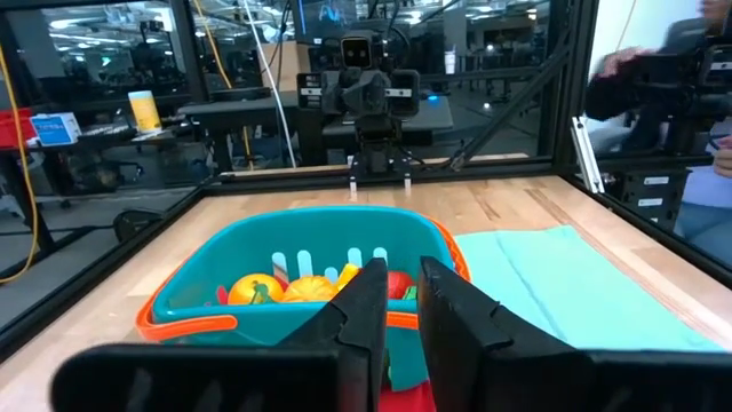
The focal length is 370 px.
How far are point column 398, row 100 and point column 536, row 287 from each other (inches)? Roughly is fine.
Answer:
13 in
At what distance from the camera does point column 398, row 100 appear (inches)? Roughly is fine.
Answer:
22 in
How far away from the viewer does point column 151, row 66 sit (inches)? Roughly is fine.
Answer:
130 in
